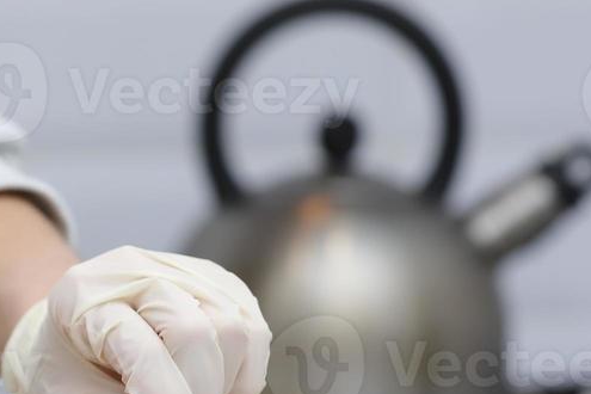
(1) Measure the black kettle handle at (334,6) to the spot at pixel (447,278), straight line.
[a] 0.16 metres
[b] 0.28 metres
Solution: a
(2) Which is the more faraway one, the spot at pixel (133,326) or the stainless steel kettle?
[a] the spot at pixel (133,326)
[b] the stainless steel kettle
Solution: b
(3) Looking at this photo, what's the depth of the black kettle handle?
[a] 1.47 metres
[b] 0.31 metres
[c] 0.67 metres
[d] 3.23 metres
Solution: a
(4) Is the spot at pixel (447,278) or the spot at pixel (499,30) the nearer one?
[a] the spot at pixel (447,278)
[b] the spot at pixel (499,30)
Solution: a
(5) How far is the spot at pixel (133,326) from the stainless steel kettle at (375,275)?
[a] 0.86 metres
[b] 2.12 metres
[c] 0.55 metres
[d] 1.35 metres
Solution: c
